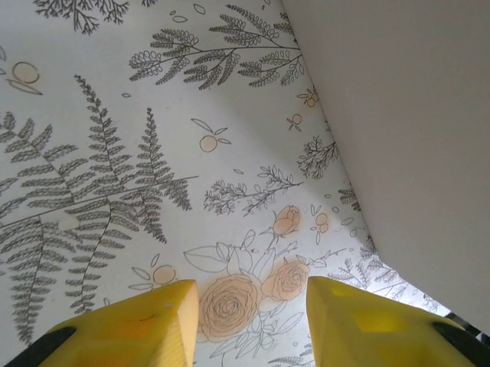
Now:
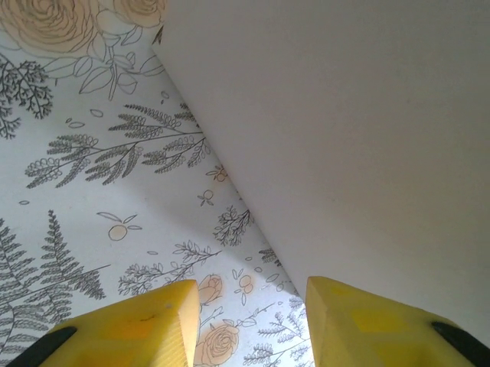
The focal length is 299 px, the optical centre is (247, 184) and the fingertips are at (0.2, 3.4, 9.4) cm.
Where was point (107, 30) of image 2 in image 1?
out of view
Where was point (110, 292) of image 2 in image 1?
[196, 205]
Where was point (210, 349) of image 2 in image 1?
[281, 283]
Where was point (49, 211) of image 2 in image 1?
[147, 108]
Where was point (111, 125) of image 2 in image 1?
[212, 24]
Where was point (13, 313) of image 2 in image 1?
[110, 208]
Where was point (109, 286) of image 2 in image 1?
[196, 198]
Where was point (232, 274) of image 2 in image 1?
[310, 209]
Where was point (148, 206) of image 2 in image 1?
[238, 121]
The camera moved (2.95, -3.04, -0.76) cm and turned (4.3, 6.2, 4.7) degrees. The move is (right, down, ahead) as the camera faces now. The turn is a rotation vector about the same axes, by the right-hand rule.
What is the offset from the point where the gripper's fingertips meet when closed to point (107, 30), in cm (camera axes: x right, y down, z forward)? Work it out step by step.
Same point in image 1: out of view, so can't triangulate
Depth by eye ≈ 13.7 cm
Right of the camera = (x - centre x) · depth / focal length = (107 - 247) · 13.7 / 299 = -6.4 cm
Down from the camera = (y - centre y) · depth / focal length = (30 - 184) · 13.7 / 299 = -7.1 cm
Offset = (right, down, depth) - fingertips = (-6.4, -7.1, 13.7) - (0.2, 3.4, 9.4) = (-6.6, -10.5, 4.3) cm
Would closing now pinch that exact spot? no
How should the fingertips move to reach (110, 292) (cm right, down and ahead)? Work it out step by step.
Same point in image 1: (196, 205)
Lens distortion: small
Corrected for the turn = (196, 205) rotated by (-4.3, -6.2, -4.7) degrees = (164, 234)
Disparity in y = 234 - 292 = -58 px
Pixels from centre = 234 - 184 = 50 px
Depth = (focal length · move down - pixels from centre · move ahead) / disparity = (299 · (-3.04) - 50 · (-0.76)) / (-58) = (-908.96 - (-38)) / (-58) = -870.96 / (-58) = 15.0 cm
Right of the camera = (x - centre x) · depth / focal length = (110 - 247) · 15.0 / 299 = -6.9 cm
Down from the camera = (y - centre y) · depth / focal length = (292 - 184) · 15.0 / 299 = 5.4 cm
Offset = (right, down, depth) - fingertips = (-6.9, 5.4, 15.0) - (0.2, 3.4, 9.4) = (-7.1, 2.0, 5.6) cm
Would closing now pinch that exact spot? no
